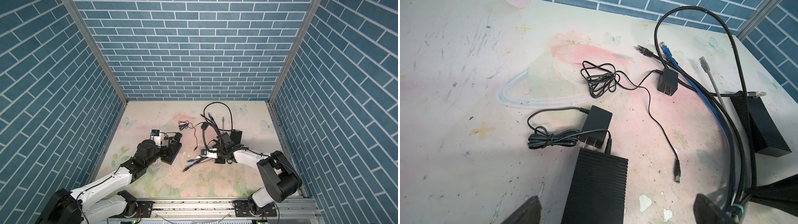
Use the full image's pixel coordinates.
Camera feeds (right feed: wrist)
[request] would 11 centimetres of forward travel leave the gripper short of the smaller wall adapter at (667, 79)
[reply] yes
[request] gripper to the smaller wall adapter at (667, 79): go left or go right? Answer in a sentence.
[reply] Relative to the end effector, the smaller wall adapter at (667, 79) falls on the right.
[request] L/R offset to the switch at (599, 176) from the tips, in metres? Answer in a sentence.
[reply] Seen from the wrist camera, the switch at (599, 176) is offset from the fingertips by 0.018 metres to the left.
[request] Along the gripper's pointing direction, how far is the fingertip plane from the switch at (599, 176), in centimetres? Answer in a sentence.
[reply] Along where the gripper points, the separation between its tips and the switch at (599, 176) is 7.5 centimetres.
